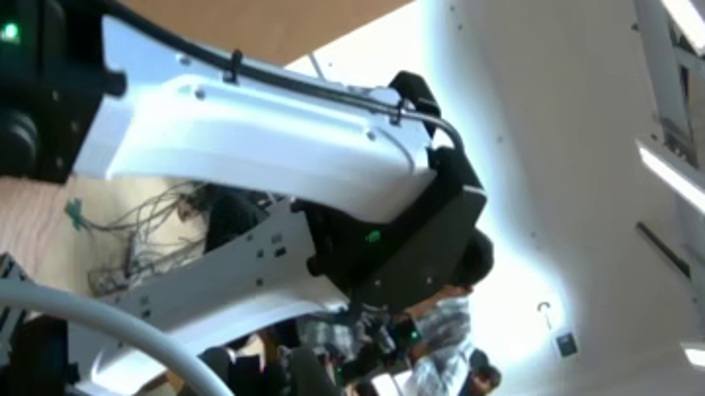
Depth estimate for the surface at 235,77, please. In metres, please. 0.291 metres
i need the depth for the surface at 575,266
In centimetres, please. 512.2 centimetres
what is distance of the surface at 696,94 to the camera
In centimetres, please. 374.5 centimetres
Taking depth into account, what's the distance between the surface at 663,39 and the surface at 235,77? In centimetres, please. 405.8 centimetres
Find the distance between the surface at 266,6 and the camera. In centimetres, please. 90.7 centimetres
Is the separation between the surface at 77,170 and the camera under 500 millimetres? yes
